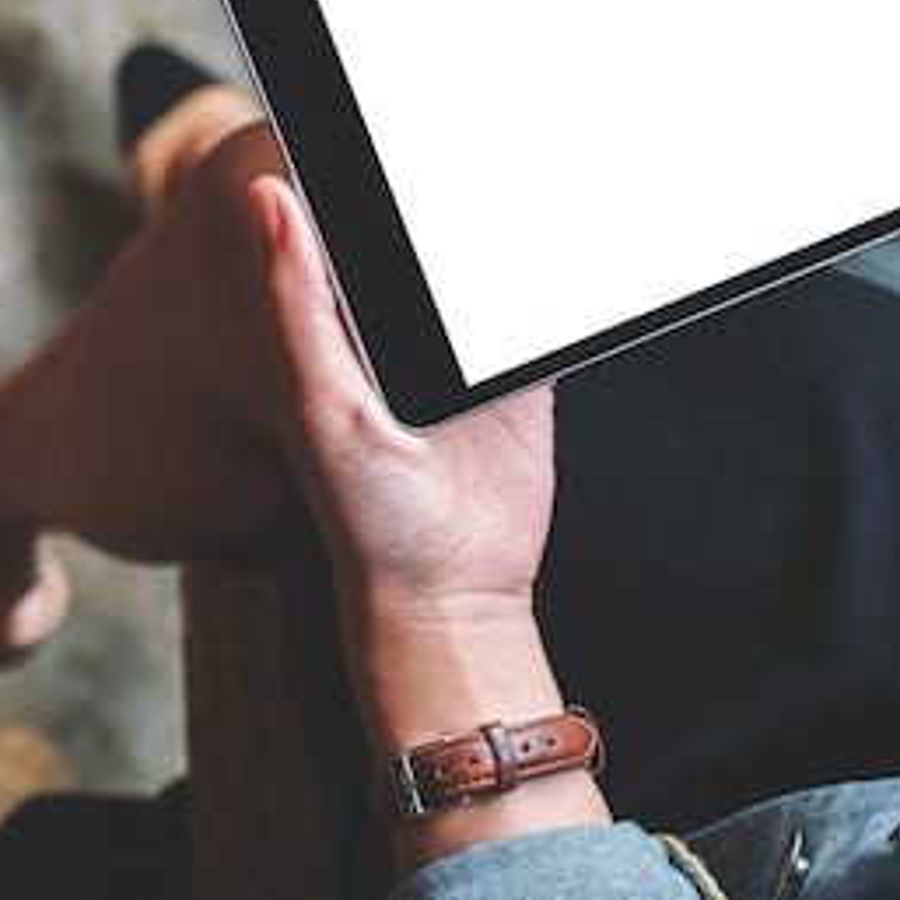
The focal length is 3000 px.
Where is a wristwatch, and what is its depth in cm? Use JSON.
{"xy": [485, 761], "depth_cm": 76.3}
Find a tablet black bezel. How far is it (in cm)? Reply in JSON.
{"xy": [362, 176], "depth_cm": 74.0}
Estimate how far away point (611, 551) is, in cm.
83.8
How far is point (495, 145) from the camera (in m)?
0.750
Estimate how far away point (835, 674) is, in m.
0.818
